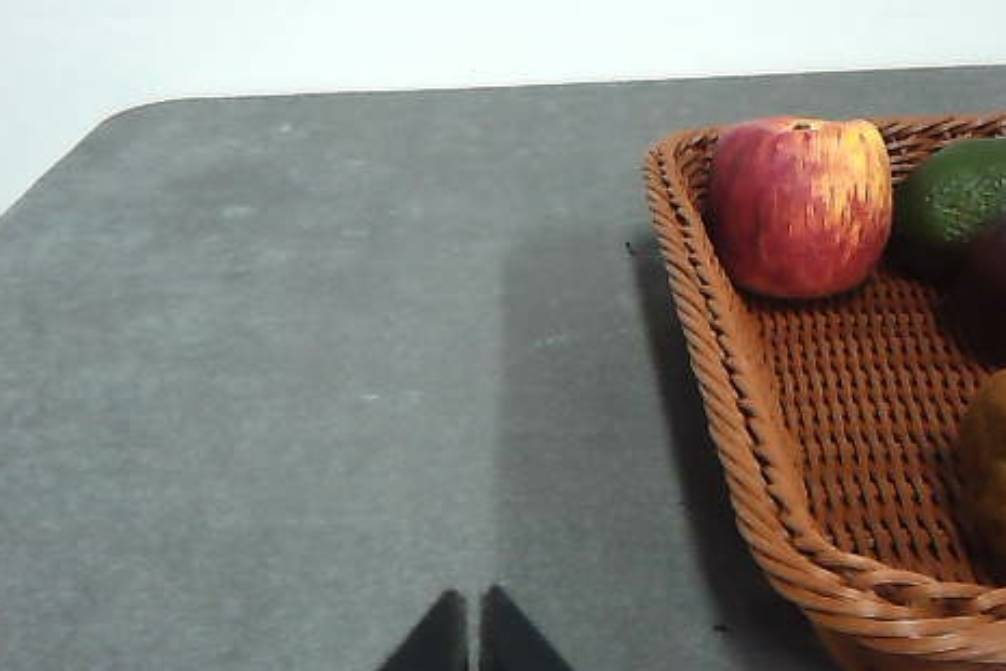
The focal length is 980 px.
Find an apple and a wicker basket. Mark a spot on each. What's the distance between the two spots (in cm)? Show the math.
Apple: at (797, 213), depth ≈ 36.2 cm
Wicker basket: at (836, 397), depth ≈ 34.2 cm
Difference in the image plane ≈ 6.8 cm
Depth difference = 36.2 - 34.2 = 2.0 cm
Distance = √(difference in the image plane² + depth difference²) = √(6.8² + 2.0²) = 7.1 cm
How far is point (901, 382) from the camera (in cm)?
34.8
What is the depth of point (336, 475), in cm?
33.4
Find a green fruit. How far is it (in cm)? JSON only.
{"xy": [970, 180], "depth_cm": 37.8}
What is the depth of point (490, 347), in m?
0.40
